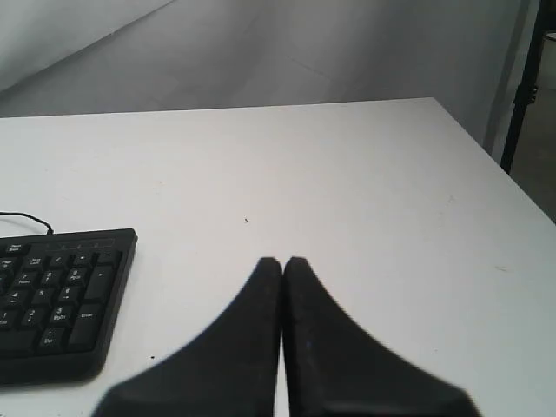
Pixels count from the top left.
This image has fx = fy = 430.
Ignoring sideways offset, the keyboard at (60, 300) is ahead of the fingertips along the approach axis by 17.1 cm.
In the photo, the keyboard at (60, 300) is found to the left of the gripper.
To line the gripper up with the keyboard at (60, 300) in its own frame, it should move 15.9 cm to the left and 11.2 cm down.
